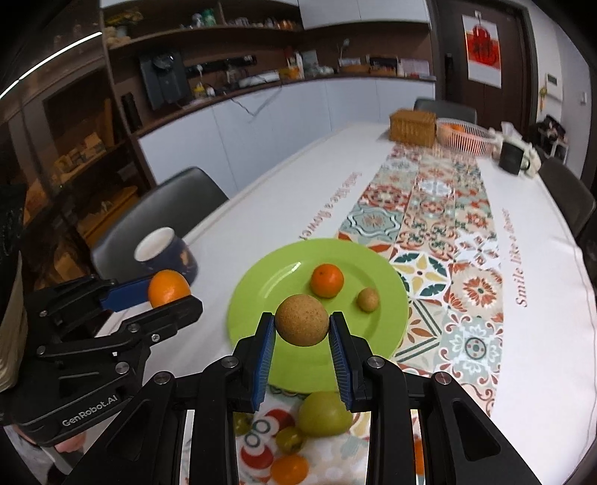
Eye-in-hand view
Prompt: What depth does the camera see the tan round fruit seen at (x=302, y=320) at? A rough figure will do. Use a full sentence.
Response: The tan round fruit seen at (x=302, y=320) is at a depth of 11 cm.

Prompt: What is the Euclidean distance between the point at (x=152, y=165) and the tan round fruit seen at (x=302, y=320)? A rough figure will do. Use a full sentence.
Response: Between the point at (x=152, y=165) and the tan round fruit seen at (x=302, y=320), the distance is 94 cm.

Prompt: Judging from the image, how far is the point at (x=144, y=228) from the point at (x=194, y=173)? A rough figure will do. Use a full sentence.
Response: The distance separating the point at (x=144, y=228) and the point at (x=194, y=173) is roughly 19 cm.

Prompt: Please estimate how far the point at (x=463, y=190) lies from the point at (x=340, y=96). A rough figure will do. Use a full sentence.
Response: As the crow flies, the point at (x=463, y=190) to the point at (x=340, y=96) is 161 cm.

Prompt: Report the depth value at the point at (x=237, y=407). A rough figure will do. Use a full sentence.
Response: Looking through the camera, the point at (x=237, y=407) is about 6 cm away.

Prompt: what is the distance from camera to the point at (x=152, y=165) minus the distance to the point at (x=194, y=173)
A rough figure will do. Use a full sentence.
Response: Along the optical axis, the point at (x=152, y=165) is offset behind the point at (x=194, y=173) by 21 cm.

